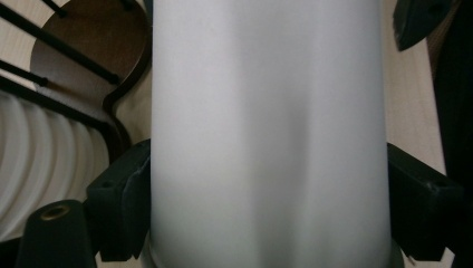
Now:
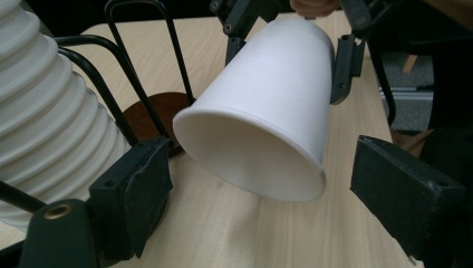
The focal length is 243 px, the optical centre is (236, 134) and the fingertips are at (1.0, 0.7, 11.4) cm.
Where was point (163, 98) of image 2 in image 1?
[86, 5]
